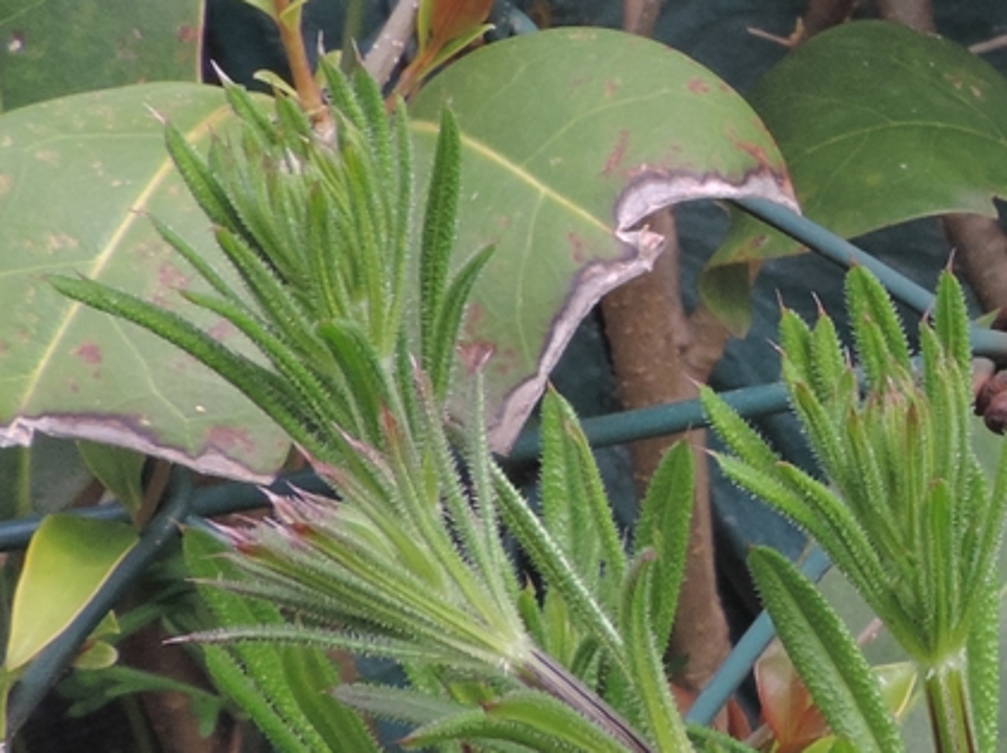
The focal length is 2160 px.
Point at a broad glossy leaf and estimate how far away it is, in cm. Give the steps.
Position in the image: (34, 333)
Endpoints: (10, 118), (101, 438)
Apparent size = sqrt((101 - 10)**2 + (438 - 118)**2) = 333 px
Real size ~ 3.2 cm
Depth = focal length * real size / apparent size = 2160 * 3.2 / 333 = 20.8 cm
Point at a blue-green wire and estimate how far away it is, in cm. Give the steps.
Position in the image: (99, 603)
Endpoints: (8, 732), (190, 476)
Apparent size = sqrt((190 - 8)**2 + (732 - 476)**2) = 314 px
Real size ~ 3.2 cm
Depth = focal length * real size / apparent size = 2160 * 3.2 / 314 = 22.0 cm
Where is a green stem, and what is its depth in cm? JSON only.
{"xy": [953, 711], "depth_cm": 15.6}
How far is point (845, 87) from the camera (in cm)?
26.8
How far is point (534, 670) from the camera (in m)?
0.153
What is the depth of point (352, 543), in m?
0.151
